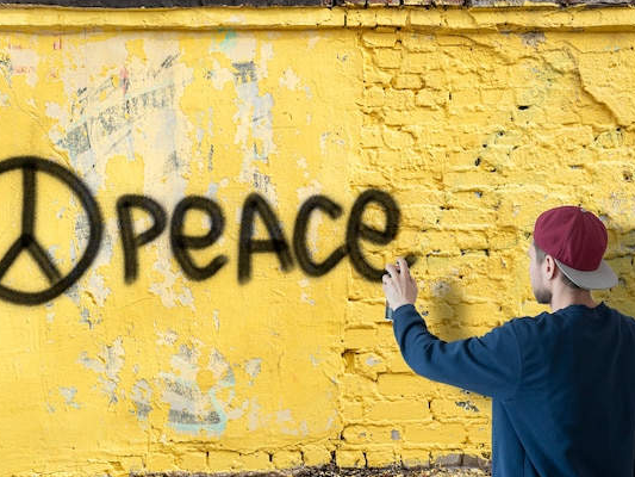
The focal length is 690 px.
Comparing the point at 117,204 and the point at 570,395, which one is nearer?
the point at 570,395

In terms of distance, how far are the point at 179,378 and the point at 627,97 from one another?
2.52 m

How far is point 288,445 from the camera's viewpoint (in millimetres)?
3442

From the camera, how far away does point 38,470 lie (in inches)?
132

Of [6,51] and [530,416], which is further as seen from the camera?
[6,51]

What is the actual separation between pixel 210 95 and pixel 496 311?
1726mm

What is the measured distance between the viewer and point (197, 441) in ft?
11.2

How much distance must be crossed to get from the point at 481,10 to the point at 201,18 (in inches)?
50.7

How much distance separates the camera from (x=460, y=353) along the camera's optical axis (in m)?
2.21

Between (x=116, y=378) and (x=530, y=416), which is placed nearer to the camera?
(x=530, y=416)

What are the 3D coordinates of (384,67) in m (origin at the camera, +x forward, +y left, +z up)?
(3.27, -0.31, 0.80)

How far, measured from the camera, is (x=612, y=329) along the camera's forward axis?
2193 millimetres

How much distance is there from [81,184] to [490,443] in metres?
2.36

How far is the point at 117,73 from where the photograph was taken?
3208mm

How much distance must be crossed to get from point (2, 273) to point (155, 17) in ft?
4.55

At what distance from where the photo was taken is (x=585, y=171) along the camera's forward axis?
3337 millimetres

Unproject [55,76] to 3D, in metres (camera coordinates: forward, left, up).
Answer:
(3.19, 1.21, 0.75)

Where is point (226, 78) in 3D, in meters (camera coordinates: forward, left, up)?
(3.24, 0.42, 0.75)

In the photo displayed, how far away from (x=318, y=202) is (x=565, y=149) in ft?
3.95

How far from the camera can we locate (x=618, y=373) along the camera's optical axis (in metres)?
2.17

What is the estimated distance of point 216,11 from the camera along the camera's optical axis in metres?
3.17
